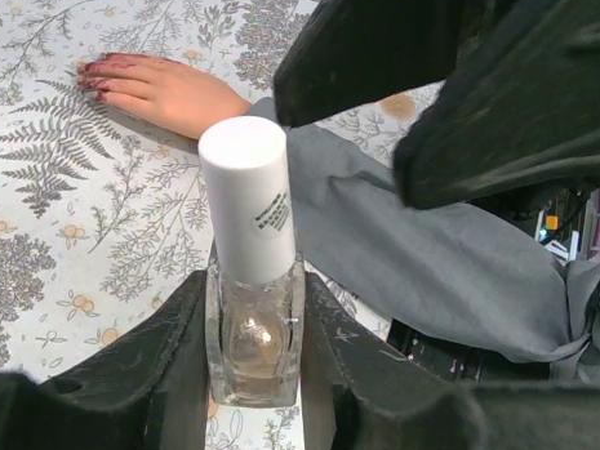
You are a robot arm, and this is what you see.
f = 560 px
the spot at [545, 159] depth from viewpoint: 10.1 cm
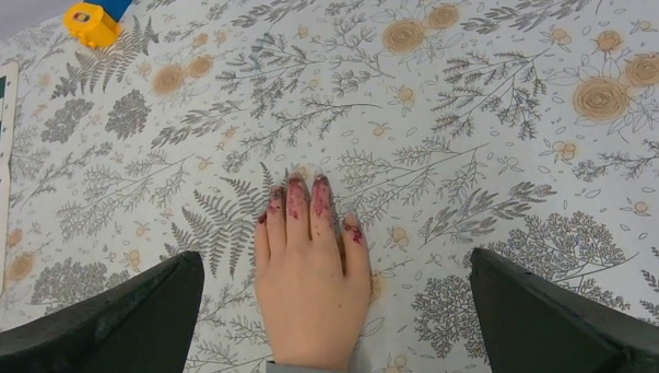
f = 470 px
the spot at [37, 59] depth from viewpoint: 62.2 cm
